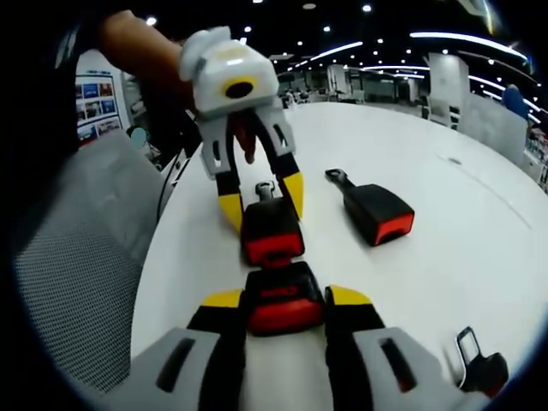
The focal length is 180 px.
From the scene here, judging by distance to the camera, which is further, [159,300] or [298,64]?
[298,64]

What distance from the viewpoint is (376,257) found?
0.449 ft

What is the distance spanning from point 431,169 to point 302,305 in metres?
0.33

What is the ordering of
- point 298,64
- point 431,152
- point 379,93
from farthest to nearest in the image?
1. point 298,64
2. point 379,93
3. point 431,152

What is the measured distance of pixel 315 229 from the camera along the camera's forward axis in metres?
0.18

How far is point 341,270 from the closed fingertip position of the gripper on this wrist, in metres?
0.05

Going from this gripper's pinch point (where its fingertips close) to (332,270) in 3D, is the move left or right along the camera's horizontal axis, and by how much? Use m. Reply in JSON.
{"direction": "right", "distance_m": 0.039}

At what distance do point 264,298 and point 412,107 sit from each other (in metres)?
6.54

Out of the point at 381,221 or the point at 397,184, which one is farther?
the point at 397,184

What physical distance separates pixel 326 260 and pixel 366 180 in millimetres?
153

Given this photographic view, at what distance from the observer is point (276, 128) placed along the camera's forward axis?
17.6cm

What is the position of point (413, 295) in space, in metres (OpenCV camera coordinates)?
(0.102, 0.066, 0.099)

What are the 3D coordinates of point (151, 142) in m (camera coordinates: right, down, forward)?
(-0.917, -0.482, 0.991)

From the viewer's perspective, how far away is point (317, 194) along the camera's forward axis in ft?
0.74

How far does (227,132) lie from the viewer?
170 mm

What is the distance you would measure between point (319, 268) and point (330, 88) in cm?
614.6

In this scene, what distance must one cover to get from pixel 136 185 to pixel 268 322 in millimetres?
300

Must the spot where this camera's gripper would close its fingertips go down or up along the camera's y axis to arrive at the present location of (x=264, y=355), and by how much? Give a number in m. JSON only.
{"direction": "down", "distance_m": 0.033}

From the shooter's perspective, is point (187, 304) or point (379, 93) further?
point (379, 93)

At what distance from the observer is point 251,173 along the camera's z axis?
0.31m

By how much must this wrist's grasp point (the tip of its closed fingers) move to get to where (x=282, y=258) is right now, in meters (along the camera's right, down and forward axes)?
(-0.002, -0.023, 0.015)

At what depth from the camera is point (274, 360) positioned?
8.6 centimetres

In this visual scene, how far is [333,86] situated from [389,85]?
1.92m

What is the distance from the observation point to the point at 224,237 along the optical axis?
7.37 inches

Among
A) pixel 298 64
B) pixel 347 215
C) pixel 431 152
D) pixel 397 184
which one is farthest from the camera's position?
pixel 298 64

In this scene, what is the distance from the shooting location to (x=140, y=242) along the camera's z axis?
203 millimetres

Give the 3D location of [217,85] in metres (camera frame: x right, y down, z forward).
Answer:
(-0.048, -0.095, 0.108)
